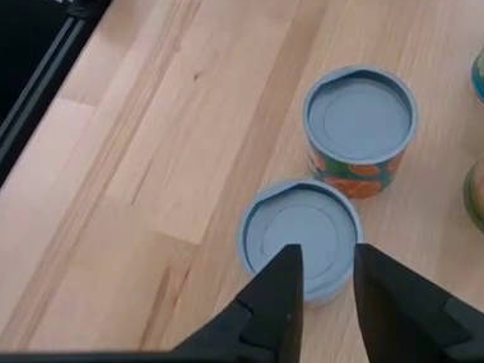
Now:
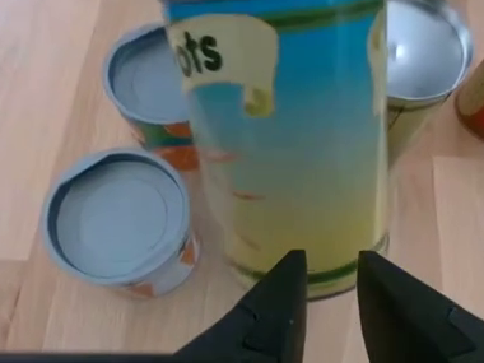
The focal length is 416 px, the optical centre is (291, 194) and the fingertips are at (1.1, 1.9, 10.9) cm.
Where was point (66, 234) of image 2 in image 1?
[252, 242]
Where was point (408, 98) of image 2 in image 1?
out of view
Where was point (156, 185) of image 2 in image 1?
[332, 217]
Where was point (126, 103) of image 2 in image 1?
[316, 135]
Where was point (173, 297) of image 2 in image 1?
[323, 312]
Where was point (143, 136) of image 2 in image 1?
[323, 167]
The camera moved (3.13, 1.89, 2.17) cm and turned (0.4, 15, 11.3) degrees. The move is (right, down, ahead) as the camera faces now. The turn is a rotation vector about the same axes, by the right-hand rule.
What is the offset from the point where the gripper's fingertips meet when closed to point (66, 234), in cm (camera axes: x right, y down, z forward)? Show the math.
Same point in image 1: (252, 242)
Lens distortion: small
Without the rotation = (252, 242) rotated by (-0.4, -15, -11.3) degrees = (149, 266)
Parallax in x = 149 - 66 = 83 px
Pixels from centre = 149 - 291 = -142 px
Depth = (focal length × move right - pixels from centre × move ahead) / parallax = (416 × 3.13 - (-142) × 2.17) / 83 = (1302.08 - (-308.14)) / 83 = 1610.22 / 83 = 19.4 cm
Right of the camera = (x - centre x) × depth / focal length = (66 - 291) × 19.4 / 416 = -10.5 cm
Down from the camera = (y - centre y) × depth / focal length = (234 - 194) × 19.4 / 416 = 1.9 cm
From the fingertips = (right, down, depth) - fingertips = (-10.5, 1.9, 19.4) - (1.1, 1.9, 10.9) = (-11.6, 0.0, 8.5) cm
Between the fingers? no
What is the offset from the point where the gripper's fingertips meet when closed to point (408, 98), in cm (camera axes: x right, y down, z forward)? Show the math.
Same point in image 1: out of view, so can't triangulate
Depth by eye ≈ 17.7 cm
Right of the camera = (x - centre x) × depth / focal length = (408 - 291) × 17.7 / 416 = 5.0 cm
Down from the camera = (y - centre y) × depth / focal length = (98 - 194) × 17.7 / 416 = -4.1 cm
From the fingertips = (right, down, depth) - fingertips = (5.0, -4.1, 17.7) - (1.1, 1.9, 10.9) = (3.9, -6.0, 6.8) cm
Between the fingers? no
